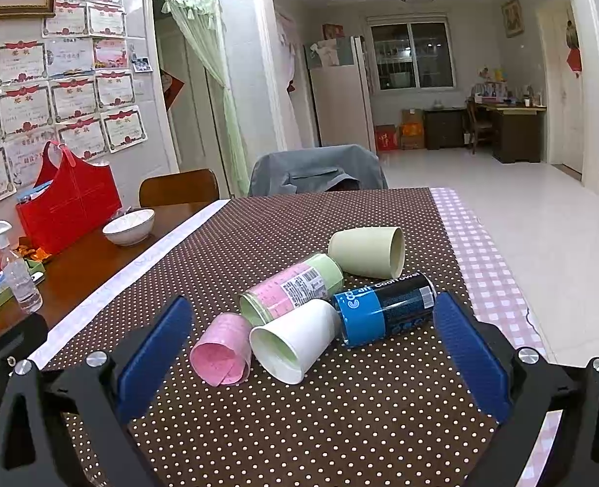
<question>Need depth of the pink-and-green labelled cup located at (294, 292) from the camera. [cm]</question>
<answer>37.2</answer>
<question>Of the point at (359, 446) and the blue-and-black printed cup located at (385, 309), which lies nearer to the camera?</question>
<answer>point at (359, 446)</answer>
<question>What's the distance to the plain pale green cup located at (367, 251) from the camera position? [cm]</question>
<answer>42.4</answer>
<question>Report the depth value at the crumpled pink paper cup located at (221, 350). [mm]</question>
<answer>309</answer>
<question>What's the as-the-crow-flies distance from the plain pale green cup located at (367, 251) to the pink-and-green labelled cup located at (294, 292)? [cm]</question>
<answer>12.5</answer>
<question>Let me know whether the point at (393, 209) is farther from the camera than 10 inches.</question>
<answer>yes</answer>
